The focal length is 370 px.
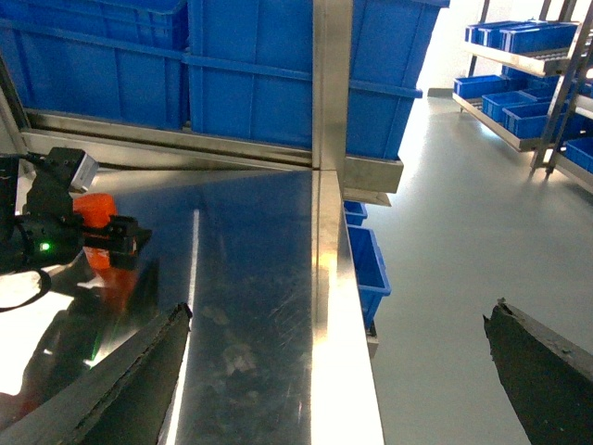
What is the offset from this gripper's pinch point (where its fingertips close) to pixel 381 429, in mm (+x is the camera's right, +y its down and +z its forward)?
(53, 132, 188)

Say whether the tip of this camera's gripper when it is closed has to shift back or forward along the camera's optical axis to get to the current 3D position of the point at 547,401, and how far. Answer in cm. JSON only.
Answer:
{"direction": "back", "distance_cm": 2.4}

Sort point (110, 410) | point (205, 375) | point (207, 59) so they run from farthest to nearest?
point (207, 59) → point (205, 375) → point (110, 410)

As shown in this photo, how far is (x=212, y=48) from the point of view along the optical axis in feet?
2.319

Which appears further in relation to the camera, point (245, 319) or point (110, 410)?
point (245, 319)

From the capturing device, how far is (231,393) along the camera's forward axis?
1.034ft

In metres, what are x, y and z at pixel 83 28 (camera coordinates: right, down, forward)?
(-0.437, -0.408, 0.744)

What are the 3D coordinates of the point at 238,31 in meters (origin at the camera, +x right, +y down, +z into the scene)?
(-0.118, -0.373, 0.690)

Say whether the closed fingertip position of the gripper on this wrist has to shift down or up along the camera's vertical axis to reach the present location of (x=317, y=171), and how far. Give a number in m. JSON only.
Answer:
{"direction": "up", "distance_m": 0.143}

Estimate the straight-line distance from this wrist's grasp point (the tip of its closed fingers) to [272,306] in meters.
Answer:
0.317

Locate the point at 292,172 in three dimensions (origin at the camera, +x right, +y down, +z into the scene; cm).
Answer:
(-1.9, -11.5, 73.8)

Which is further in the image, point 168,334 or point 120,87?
point 120,87

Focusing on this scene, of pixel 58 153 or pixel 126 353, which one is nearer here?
pixel 126 353

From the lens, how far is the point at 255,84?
738mm

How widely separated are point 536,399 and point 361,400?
251 millimetres

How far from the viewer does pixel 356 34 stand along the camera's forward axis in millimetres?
687

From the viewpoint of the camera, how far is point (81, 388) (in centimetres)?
7.2

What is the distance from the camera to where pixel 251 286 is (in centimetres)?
43.9

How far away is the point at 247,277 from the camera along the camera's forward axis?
45.4 centimetres

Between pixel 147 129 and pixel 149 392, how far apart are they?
77.4 cm

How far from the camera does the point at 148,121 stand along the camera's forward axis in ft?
2.753

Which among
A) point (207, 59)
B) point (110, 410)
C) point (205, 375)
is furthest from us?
point (207, 59)

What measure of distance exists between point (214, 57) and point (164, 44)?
0.130 m

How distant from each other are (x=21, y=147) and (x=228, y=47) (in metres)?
0.447

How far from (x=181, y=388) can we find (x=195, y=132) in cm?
60.1

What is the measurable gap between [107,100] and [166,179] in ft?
0.897

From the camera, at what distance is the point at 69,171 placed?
0.389 m
